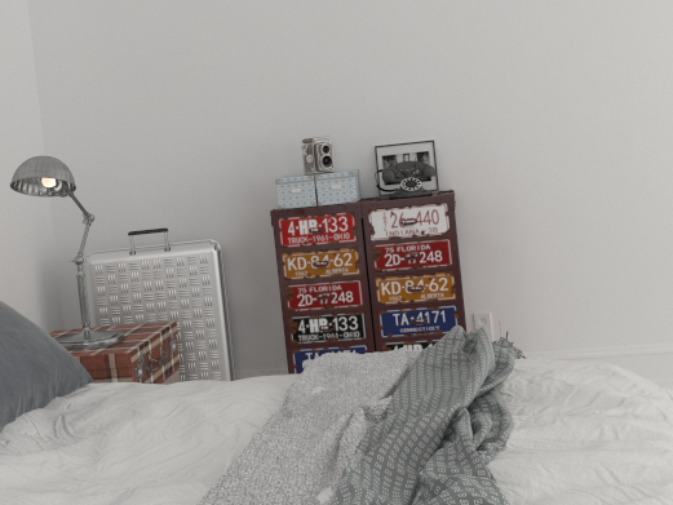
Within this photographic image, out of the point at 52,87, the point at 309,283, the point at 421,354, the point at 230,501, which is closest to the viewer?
the point at 230,501

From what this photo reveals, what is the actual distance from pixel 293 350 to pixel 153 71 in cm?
140

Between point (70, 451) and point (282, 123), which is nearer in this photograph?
point (70, 451)

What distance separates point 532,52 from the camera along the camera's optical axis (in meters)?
4.89

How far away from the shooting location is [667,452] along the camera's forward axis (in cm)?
238

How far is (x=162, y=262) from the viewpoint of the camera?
191 inches

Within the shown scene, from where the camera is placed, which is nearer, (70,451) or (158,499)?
(158,499)

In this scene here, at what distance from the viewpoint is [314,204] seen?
4.78 metres

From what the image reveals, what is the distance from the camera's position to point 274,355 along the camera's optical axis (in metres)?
5.14

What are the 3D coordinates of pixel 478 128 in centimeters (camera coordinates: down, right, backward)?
(-53, 60, -494)

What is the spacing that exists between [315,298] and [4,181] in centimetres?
139

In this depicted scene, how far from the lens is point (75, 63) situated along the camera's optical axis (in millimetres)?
5099

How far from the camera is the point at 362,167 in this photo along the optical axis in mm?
5012

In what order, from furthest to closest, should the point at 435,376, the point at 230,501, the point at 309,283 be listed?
the point at 309,283
the point at 435,376
the point at 230,501

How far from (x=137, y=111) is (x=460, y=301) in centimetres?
166

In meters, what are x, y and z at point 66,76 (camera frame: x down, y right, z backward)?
(-0.80, -1.23, -5.11)

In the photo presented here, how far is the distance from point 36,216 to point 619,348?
2569mm

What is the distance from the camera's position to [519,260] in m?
4.99

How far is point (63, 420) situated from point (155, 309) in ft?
6.33

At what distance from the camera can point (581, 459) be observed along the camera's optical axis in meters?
2.29

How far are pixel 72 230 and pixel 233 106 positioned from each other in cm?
94

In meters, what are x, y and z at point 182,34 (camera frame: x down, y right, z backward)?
(-0.97, -0.68, -5.03)

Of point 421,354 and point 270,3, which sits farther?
point 270,3
